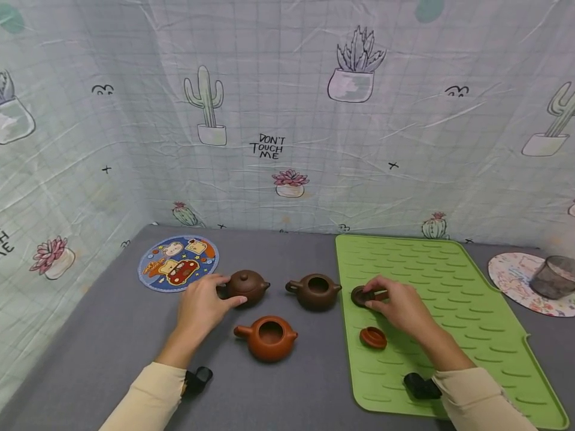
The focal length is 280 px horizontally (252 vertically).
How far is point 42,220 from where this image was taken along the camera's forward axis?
0.44 meters

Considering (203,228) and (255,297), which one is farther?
(203,228)

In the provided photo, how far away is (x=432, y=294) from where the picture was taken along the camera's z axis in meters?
0.60

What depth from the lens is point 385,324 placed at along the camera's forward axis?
20.89 inches

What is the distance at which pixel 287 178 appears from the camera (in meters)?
0.64

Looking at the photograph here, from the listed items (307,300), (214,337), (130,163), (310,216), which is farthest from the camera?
(310,216)

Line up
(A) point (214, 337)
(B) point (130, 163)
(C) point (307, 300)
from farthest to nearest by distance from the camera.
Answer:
(B) point (130, 163), (C) point (307, 300), (A) point (214, 337)

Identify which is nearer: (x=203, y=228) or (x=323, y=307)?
(x=323, y=307)

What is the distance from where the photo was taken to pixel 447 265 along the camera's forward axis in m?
0.66

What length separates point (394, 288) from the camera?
1.610 ft

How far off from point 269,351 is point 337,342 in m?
0.13

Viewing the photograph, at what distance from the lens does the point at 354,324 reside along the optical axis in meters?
0.53

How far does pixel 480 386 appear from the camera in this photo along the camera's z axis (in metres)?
0.35

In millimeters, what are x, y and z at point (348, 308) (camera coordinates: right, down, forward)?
(117, 201, 553)

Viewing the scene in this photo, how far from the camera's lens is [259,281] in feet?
1.79

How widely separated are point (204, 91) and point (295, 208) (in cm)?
34.8

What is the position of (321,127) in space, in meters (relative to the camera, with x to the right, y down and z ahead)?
(0.064, -0.188, 0.549)

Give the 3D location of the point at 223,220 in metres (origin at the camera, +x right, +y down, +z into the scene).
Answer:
(-0.170, 0.014, 0.740)

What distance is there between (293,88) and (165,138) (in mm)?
283

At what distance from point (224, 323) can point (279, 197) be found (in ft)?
1.09

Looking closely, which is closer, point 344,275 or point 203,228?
point 344,275

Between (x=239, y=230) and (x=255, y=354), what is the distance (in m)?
0.38

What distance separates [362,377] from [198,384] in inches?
10.10
